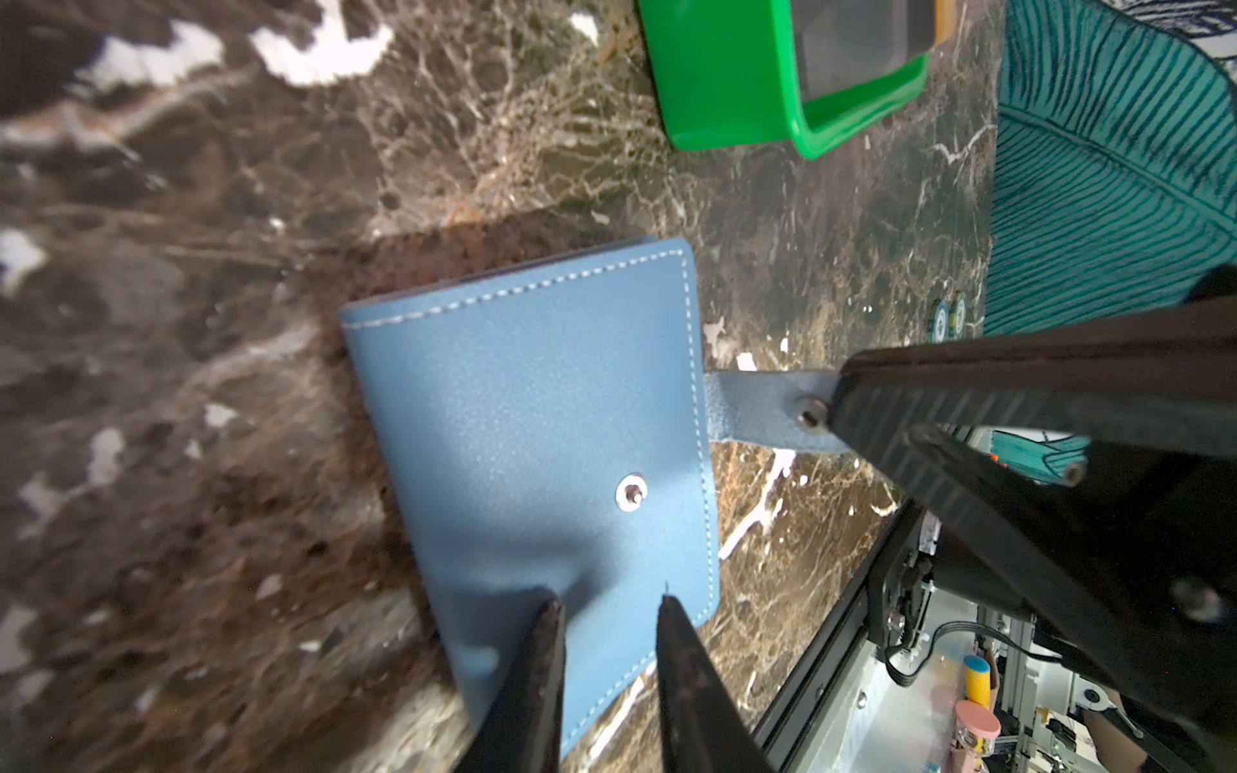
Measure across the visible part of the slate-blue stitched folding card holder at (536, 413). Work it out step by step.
Physical size: about 9.2 cm
Edges: (411, 544), (825, 411)
Apparent size = sqrt((825 - 411)^2 + (544 - 411)^2) = 435 px
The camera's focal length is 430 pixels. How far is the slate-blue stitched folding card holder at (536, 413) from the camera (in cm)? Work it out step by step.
Depth = focal length * physical size / apparent size = 430 * 9.2 / 435 = 9.1 cm
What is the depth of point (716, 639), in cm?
16.8
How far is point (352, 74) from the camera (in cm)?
7.3
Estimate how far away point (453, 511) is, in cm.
7.6
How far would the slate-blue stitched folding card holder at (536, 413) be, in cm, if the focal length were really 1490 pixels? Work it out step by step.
Depth = focal length * physical size / apparent size = 1490 * 9.2 / 435 = 31.5 cm
